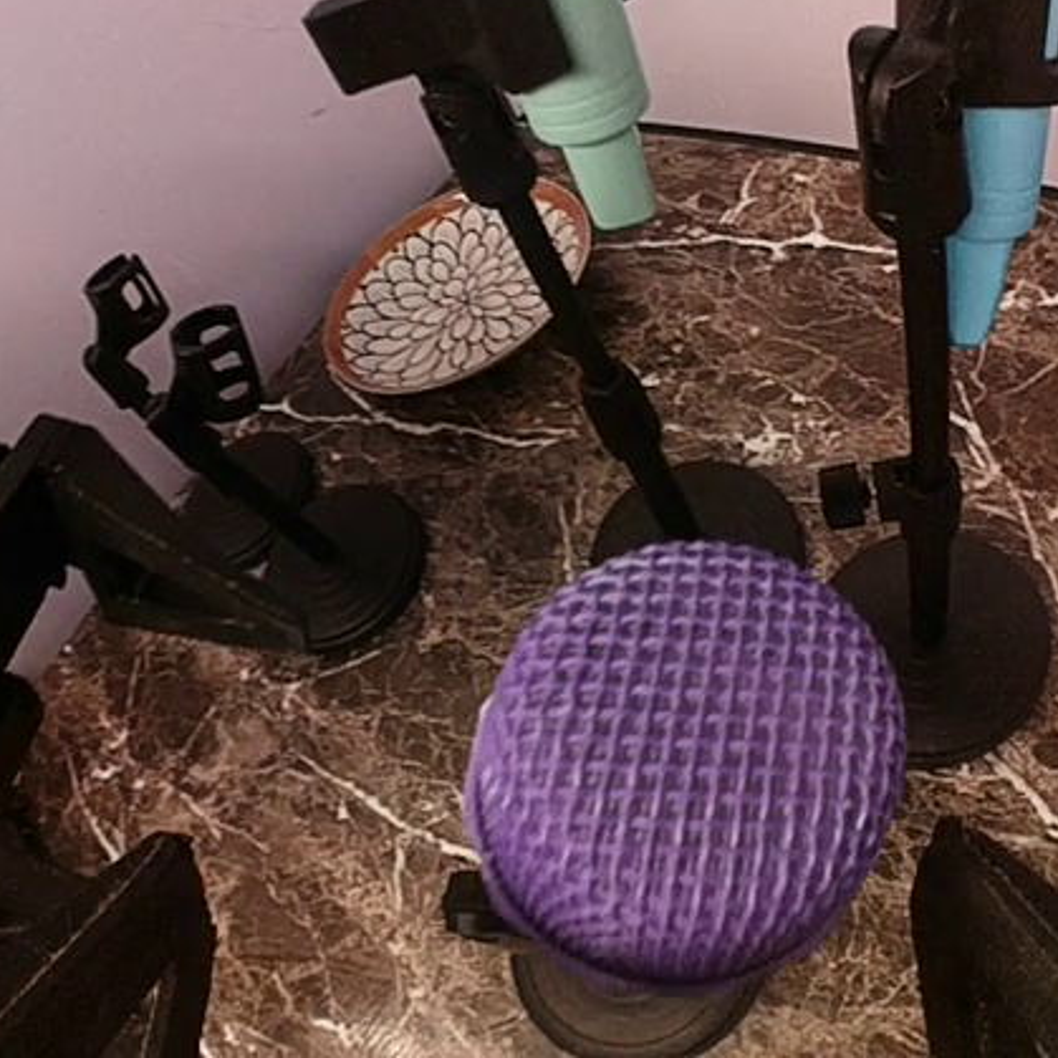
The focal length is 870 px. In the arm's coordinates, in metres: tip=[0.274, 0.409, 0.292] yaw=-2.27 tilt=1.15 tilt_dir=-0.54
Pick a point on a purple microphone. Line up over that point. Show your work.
Purple microphone: pixel (688, 778)
Spot straight below the gripper: (562, 893)
Error right in the image ~ 0.021 m
Error up in the image ~ 0.005 m
Image right, in the arm's axes = (cos(yaw), sin(yaw)) = (cos(-2.27), sin(-2.27)) = (-0.644, -0.765)
Image up, in the arm's axes = (-sin(yaw), cos(yaw)) = (0.765, -0.644)
Move = error right * image right + error up * image up = 0.021 * (-0.644, -0.765) + 0.005 * (0.765, -0.644) = (-0.010, -0.019) m
Goal = tip + move = (0.274, 0.409) + (-0.010, -0.019) = (0.264, 0.390) m
Length of the move = sqrt((-0.010)**2 + (-0.019)**2) = 0.021 m
Lined up before the move (within 0.02 m)? 0.021 >= 0.02, so no
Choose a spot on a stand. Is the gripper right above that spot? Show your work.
Stand: pixel (968, 640)
Spot straight below the gripper: (562, 893)
Error right in the image ~ 0.092 m
Error up in the image ~ 0.132 m
Image right, in the arm's axes = (cos(yaw), sin(yaw)) = (cos(-2.27), sin(-2.27)) = (-0.644, -0.765)
Image up, in the arm's axes = (-sin(yaw), cos(yaw)) = (0.765, -0.644)
Move = error right * image right + error up * image up = 0.092 * (-0.644, -0.765) + 0.132 * (0.765, -0.644) = (0.042, -0.155) m
Goal = tip + move = (0.274, 0.409) + (0.042, -0.155) = (0.316, 0.254) m
Length of the move = sqrt(0.042**2 + (-0.155)**2) = 0.161 m
Lined up (within 0.02 m)? 0.161 >= 0.02, so no
